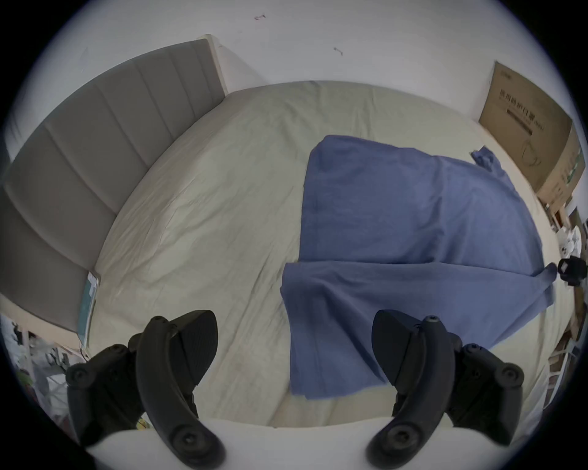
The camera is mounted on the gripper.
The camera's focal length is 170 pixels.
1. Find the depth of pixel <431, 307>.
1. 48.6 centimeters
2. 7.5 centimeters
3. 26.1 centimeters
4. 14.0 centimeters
4.
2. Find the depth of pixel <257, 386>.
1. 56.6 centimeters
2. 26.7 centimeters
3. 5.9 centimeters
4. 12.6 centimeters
4.
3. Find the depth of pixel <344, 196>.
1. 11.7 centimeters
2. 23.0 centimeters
2.
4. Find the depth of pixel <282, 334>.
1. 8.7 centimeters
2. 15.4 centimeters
2.
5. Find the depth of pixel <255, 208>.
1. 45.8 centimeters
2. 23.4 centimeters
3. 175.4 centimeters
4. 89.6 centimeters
2.
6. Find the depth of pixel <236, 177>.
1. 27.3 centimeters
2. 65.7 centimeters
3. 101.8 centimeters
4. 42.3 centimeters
1.
